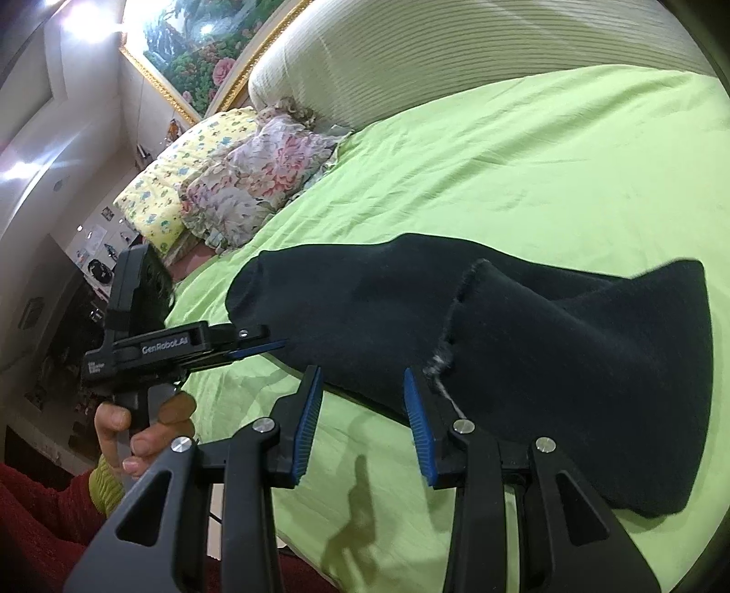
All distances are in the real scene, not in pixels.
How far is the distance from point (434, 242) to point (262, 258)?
258mm

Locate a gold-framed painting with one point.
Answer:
(191,49)

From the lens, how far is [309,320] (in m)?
0.265

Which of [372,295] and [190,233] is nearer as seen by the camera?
[372,295]

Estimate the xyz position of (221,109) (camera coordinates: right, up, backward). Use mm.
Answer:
(-645, 879, -934)

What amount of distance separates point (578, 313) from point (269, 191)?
65.5 centimetres

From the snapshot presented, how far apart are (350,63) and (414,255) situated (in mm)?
509

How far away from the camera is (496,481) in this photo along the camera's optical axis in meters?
0.054

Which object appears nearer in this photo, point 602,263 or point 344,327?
point 602,263

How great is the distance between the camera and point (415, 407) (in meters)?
0.095

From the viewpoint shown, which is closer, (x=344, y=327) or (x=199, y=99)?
(x=344, y=327)

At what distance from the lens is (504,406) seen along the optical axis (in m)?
0.124

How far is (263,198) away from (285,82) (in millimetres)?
319

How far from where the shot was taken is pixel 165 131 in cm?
122.4

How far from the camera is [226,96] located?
0.863 m

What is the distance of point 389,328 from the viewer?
209mm

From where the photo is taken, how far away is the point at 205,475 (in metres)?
0.061

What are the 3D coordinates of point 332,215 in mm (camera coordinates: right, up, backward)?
(-49, 138, -426)
